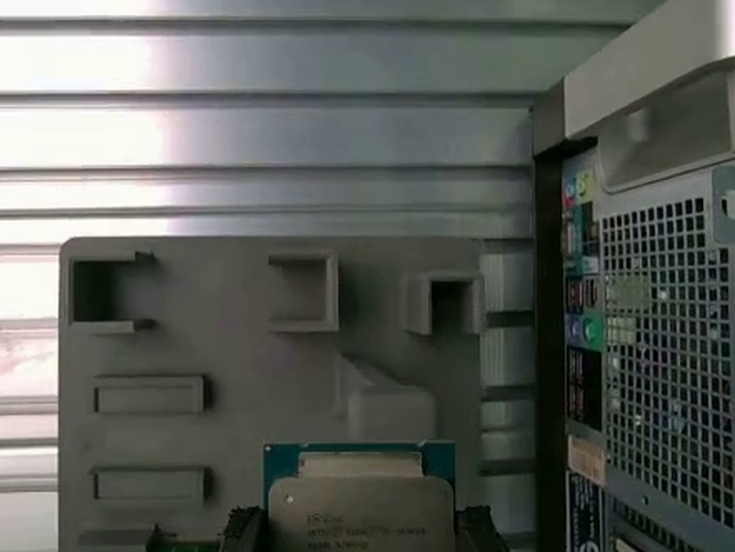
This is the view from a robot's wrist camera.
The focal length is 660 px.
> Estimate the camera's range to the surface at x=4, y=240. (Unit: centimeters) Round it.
33 cm.
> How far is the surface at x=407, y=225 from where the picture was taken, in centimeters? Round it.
36 cm.
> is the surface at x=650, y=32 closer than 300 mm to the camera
Yep.
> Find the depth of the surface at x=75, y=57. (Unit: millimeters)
336 mm.
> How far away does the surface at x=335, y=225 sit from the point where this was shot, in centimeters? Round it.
35 cm.
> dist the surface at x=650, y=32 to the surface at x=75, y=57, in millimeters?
273 mm.
